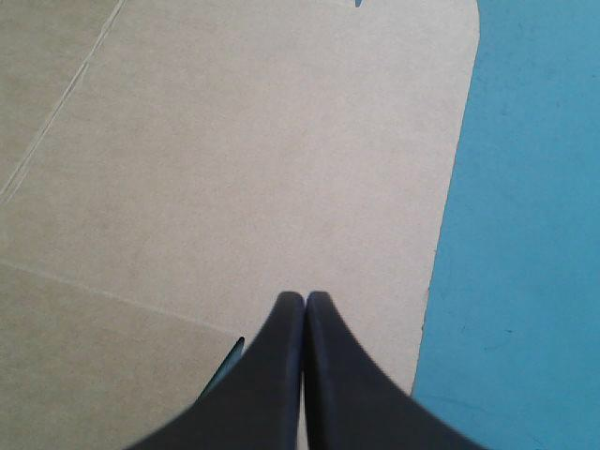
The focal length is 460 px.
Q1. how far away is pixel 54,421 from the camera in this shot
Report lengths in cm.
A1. Approximately 25.3 cm.

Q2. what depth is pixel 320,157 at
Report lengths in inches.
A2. About 12.9 in.

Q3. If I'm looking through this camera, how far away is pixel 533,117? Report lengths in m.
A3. Estimated at 0.349 m.

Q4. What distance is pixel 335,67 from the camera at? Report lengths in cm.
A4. Estimated at 36.1 cm.

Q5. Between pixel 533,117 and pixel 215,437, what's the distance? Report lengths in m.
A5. Just about 0.356 m.

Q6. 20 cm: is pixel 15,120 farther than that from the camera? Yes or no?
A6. Yes

